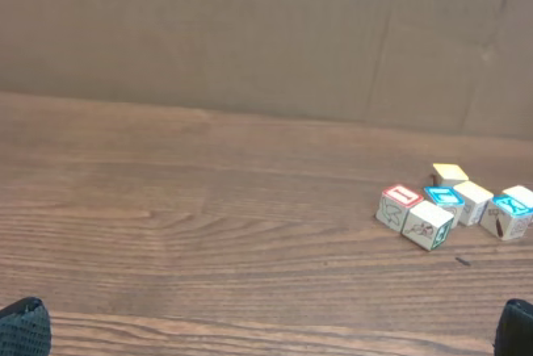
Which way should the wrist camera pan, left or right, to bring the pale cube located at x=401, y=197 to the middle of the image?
Right
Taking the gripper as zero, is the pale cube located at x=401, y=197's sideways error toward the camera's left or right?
Right
